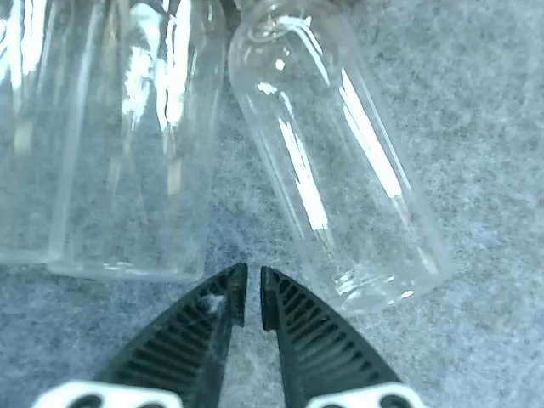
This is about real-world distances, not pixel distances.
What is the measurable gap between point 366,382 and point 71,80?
0.437 ft

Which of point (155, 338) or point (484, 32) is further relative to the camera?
point (484, 32)

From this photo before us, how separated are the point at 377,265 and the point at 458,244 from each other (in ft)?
0.10

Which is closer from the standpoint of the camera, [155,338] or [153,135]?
[155,338]

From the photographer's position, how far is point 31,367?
0.399 feet

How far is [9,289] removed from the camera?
0.407ft

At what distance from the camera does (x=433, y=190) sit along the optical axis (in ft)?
0.47

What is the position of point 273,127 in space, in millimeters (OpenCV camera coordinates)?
(-3, -28, 140)

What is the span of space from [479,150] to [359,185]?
0.05 meters

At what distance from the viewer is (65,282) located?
12.6 cm

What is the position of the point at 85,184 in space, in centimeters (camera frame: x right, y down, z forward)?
(-6.7, -0.7, 13.1)

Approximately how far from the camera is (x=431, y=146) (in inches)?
5.71

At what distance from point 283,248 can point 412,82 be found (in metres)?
0.08

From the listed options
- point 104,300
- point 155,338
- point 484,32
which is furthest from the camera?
point 484,32

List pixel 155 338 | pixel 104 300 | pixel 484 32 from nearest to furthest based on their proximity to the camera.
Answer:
pixel 155 338 < pixel 104 300 < pixel 484 32

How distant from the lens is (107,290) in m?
0.13

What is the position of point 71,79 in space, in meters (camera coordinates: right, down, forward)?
(-0.073, -0.044, 0.134)

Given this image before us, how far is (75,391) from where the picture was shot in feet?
0.23

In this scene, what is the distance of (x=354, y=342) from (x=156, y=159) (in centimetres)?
8.9

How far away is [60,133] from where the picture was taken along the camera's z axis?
0.13 metres

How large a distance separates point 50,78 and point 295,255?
0.10m

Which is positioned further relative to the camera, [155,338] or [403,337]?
[403,337]

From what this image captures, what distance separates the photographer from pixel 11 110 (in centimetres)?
13.1
